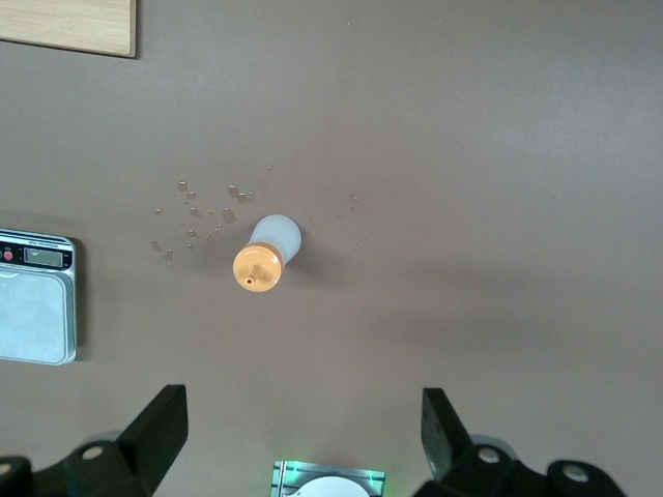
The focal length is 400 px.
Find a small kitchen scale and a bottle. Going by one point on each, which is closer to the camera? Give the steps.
Small kitchen scale: at (37, 263), depth ≈ 57.9 cm
Bottle: at (275, 242), depth ≈ 47.6 cm
Compare the depths: 47.6 < 57.9
Closer to the camera: bottle
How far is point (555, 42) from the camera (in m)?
0.530
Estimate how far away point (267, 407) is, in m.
0.663
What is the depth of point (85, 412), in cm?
66.4
